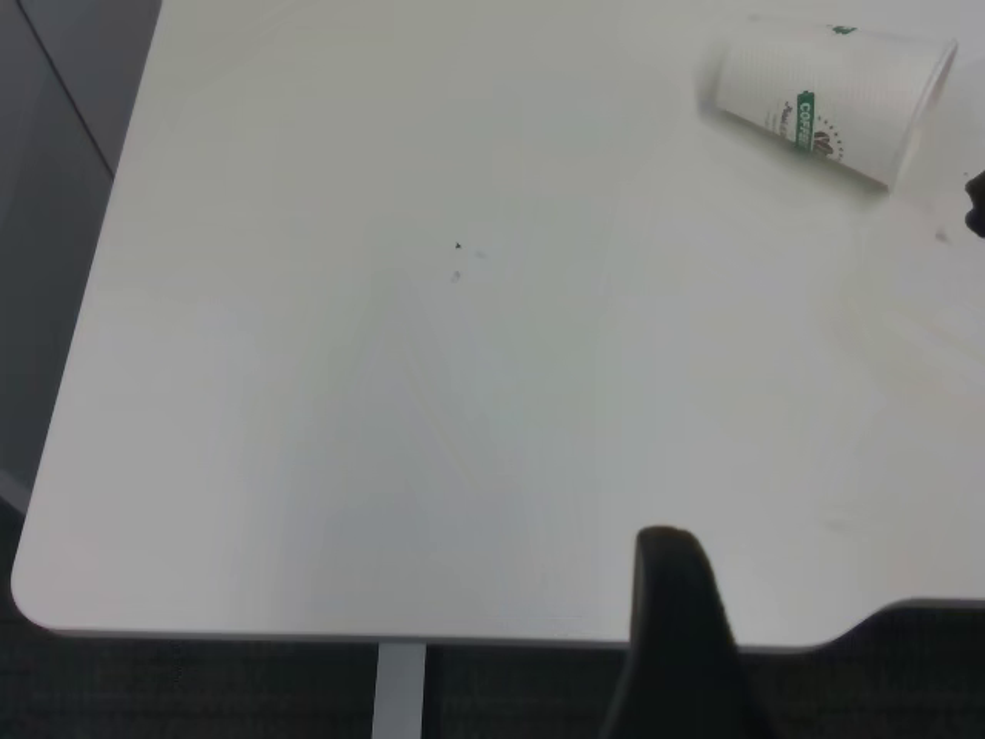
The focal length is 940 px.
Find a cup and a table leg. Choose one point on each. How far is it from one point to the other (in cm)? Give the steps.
Cup: pixel (828, 99), depth ≈ 55.4 cm
Table leg: pixel (400, 685), depth ≈ 117.7 cm
Gap across the image ≈ 62.9 cm
Depth gap = 117.7 - 55.4 = 62.3 cm
Total distance = sqrt(gap across the image^2 + depth gap^2) = sqrt(62.9^2 + 62.3^2) = 88.5 cm
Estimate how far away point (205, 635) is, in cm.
47.5
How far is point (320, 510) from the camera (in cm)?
49.7
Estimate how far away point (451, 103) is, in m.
0.619
